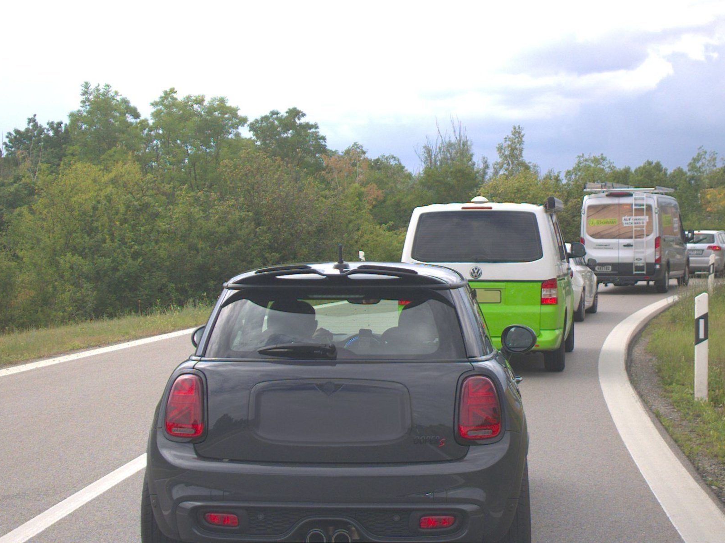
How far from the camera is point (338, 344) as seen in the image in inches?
335

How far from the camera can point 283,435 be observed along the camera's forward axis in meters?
6.51

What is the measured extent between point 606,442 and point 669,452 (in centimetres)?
67

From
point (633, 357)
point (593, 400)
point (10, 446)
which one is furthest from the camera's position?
point (633, 357)

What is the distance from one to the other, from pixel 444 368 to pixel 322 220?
40.4 m

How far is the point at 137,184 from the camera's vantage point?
1929 inches

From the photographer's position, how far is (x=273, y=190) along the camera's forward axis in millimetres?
47909

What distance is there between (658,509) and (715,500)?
488mm

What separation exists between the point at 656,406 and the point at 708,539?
6400 millimetres

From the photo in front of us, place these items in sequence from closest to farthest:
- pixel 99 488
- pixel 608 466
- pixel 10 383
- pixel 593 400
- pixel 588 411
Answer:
pixel 99 488, pixel 608 466, pixel 588 411, pixel 593 400, pixel 10 383

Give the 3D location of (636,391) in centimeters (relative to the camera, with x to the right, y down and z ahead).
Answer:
(276, 120, 1567)

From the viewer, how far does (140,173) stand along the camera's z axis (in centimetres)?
4884

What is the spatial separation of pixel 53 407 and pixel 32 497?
16.7ft

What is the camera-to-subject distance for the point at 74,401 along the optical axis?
48.6ft

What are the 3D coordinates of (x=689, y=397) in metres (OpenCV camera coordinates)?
(3.15, 1.21, 14.98)

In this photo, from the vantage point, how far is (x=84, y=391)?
15.8m

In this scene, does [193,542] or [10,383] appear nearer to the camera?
[193,542]

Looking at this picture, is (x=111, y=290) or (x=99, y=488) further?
(x=111, y=290)

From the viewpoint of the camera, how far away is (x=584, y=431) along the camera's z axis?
12.4 m

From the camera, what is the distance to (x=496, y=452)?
21.4ft

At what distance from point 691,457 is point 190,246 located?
32.8m

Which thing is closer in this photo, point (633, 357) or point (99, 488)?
point (99, 488)

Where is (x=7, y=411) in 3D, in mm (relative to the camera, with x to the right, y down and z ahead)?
(-3222, 1259, 14047)
